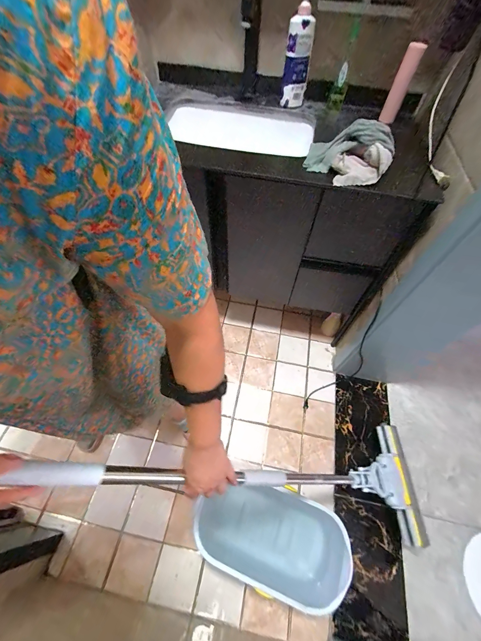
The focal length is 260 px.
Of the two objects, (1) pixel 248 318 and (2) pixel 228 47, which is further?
(1) pixel 248 318

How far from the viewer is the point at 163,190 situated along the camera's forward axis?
18.3 centimetres

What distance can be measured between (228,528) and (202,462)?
70.9 centimetres

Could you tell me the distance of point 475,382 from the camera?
1271mm

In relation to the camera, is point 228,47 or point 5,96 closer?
point 5,96

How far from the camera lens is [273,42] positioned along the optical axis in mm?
811

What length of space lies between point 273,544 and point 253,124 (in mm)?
1502

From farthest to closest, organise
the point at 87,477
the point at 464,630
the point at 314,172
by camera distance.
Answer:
the point at 464,630, the point at 314,172, the point at 87,477

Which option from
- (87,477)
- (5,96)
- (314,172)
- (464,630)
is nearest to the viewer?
(5,96)

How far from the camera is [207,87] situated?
3.087ft

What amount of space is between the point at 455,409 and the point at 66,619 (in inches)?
61.63

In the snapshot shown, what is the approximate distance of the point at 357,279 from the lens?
1.041 metres

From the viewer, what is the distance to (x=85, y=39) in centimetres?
11.5

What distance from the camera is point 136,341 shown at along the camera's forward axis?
52.7 cm

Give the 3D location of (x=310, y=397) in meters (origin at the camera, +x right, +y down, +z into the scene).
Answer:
(0.315, 0.344, 1.172)

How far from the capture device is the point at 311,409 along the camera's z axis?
1149mm

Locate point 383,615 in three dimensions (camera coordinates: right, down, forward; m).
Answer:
(0.447, 0.921, 0.815)

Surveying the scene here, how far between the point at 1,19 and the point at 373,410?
1341mm

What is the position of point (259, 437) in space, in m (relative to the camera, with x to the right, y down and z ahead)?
(0.078, 0.484, 1.078)

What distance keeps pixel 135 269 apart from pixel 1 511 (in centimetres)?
123.1

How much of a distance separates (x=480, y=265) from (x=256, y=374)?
875mm

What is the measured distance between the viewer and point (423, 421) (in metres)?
1.147

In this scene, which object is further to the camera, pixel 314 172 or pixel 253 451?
pixel 253 451
